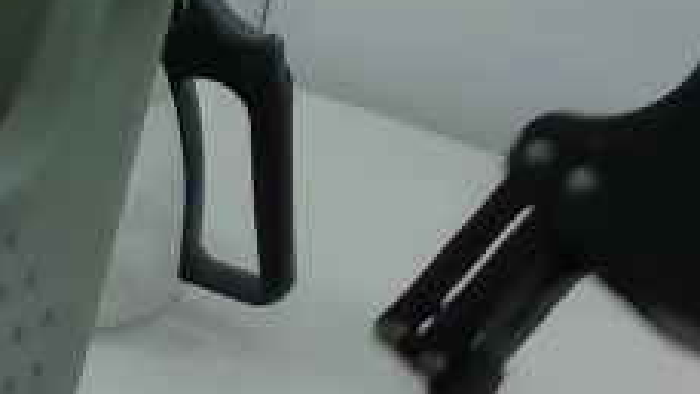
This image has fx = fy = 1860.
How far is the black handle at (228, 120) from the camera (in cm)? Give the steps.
True span ≈ 10.2 cm
Endpoints: (225, 0), (233, 296)
Span in pixels = √((233 − 225)² + (296 − 0)²) = 296 px
Distance = focal length × true span ÷ span in pixels = 1860 × 10.2 ÷ 296 = 64.1 cm
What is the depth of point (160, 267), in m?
0.629
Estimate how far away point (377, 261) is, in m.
0.735
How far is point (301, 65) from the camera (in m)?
0.986
